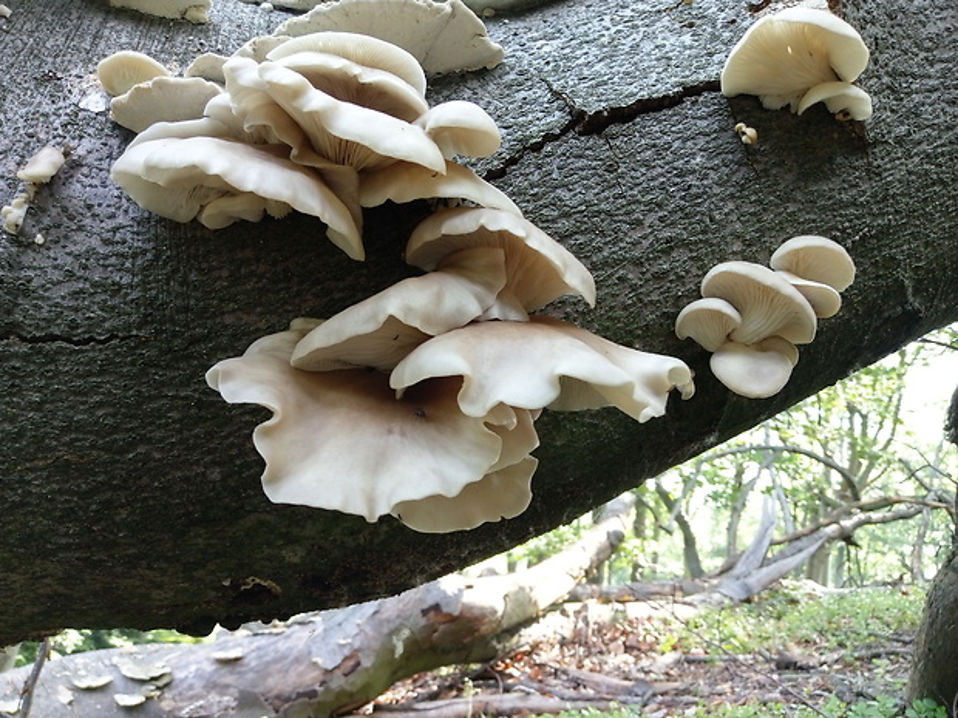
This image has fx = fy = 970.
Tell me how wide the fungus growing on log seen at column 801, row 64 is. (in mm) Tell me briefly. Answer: 65 mm or so.
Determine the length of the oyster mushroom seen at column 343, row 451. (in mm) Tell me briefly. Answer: 127 mm or so.
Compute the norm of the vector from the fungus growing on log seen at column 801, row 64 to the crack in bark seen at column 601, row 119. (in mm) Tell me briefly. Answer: Looks like 100 mm.
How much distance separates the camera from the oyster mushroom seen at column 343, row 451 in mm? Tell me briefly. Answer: Looks like 373 mm.
